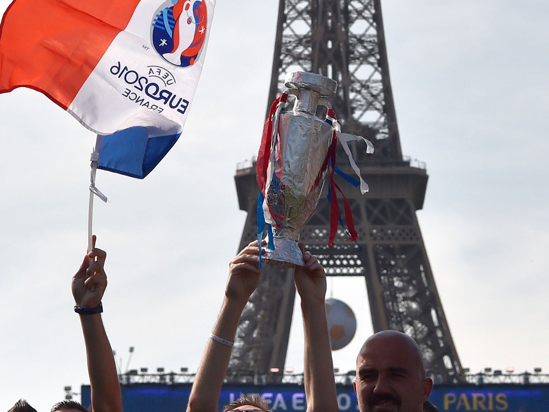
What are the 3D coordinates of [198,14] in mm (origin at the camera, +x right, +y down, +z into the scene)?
(-441, -1105, 7236)

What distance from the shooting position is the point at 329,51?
47.3 meters

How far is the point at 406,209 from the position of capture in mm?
46305

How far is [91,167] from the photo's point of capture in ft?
21.0

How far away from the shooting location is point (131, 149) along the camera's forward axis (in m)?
6.83

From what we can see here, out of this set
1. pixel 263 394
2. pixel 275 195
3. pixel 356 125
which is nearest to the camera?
pixel 275 195

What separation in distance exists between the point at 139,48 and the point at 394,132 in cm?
3962

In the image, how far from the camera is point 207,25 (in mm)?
7195

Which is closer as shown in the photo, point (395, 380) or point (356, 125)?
point (395, 380)

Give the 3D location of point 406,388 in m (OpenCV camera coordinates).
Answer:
(0.50, 0.69, 4.80)

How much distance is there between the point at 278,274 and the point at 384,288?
12.9ft

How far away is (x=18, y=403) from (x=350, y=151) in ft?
8.03

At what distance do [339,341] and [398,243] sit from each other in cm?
961

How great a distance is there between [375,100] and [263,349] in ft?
32.9

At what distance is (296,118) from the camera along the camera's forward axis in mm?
5798

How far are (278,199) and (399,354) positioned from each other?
1227 millimetres

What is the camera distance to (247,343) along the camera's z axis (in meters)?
45.7

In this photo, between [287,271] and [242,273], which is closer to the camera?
[242,273]

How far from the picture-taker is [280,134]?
584cm

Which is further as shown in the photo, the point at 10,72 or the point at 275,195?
the point at 10,72

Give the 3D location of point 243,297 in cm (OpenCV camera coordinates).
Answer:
(-13, 39, 541)

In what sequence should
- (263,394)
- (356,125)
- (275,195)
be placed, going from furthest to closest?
(356,125) → (263,394) → (275,195)

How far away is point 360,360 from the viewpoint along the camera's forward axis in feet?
16.0
